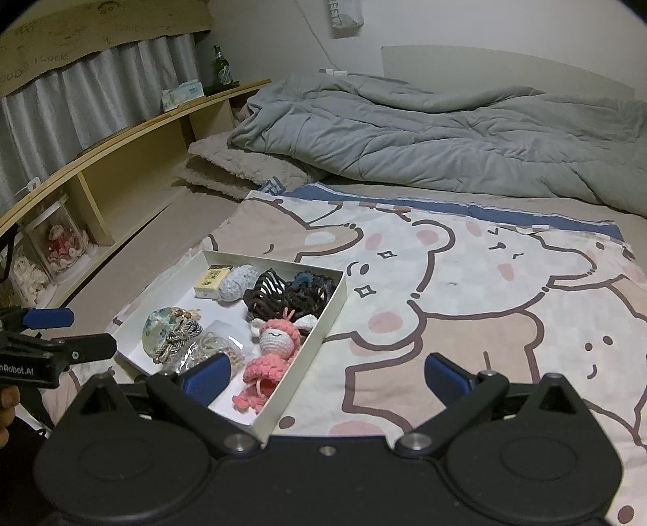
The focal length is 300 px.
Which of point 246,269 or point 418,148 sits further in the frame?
point 418,148

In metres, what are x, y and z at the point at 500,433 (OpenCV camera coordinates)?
(0.038, 0.034, 0.053)

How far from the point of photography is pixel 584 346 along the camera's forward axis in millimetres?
305

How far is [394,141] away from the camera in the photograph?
77.0 cm

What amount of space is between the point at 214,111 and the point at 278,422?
1.232 m

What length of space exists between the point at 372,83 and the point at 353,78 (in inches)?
2.84

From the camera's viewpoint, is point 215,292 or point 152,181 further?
point 152,181

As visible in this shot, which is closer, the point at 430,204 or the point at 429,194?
the point at 430,204

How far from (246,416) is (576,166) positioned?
0.930 m

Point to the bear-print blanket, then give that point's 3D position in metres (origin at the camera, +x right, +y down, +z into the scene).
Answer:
(464,283), at (0.218, 0.004, 0.455)

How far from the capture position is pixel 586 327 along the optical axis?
0.326m

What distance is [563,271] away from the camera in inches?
16.50

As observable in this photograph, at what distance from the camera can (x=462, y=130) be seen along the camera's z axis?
78.1 cm

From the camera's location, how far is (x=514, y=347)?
34.4cm

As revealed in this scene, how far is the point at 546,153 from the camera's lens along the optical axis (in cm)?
60.6

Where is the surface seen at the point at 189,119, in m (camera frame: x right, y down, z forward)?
(-0.647, -0.741, 1.137)

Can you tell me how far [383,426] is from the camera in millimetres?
303

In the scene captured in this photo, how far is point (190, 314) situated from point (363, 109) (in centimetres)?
81.7
